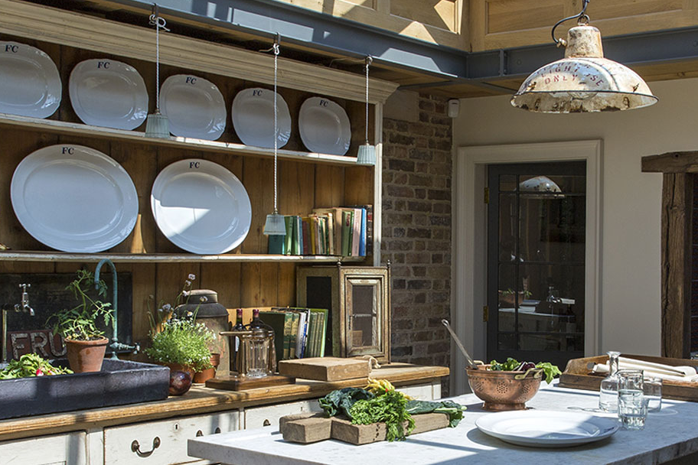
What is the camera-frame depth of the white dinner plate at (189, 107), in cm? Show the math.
Edges: (159, 108), (226, 108)
Actual span across the line of sight ≈ 30.9 cm
Span in pixels = 226 - 159 = 67 px
Focal length ≈ 1100 px
Distance = focal length * actual span / span in pixels = 1100 * 30.9 / 67 = 507.3 cm
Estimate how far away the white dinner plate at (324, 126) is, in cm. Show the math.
Edges: (324, 98), (324, 154)
Actual span across the line of sight ≈ 29.0 cm
Span in pixels = 154 - 98 = 56 px
Distance = focal length * actual span / span in pixels = 1100 * 29.0 / 56 = 569.6 cm
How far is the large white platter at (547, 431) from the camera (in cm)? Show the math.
Edges: (475, 423), (617, 430)
Actual span across the line of sight ≈ 39.5 cm
Span in pixels = sqrt((617 - 475)^2 + (430 - 423)^2) = 142 px
Distance = focal length * actual span / span in pixels = 1100 * 39.5 / 142 = 306.0 cm
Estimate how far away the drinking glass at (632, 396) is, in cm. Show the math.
Edges: (631, 371), (632, 430)
Actual span across the line of sight ≈ 17.3 cm
Span in pixels = sqrt((632 - 631)^2 + (430 - 371)^2) = 59 px
Distance = focal length * actual span / span in pixels = 1100 * 17.3 / 59 = 322.5 cm
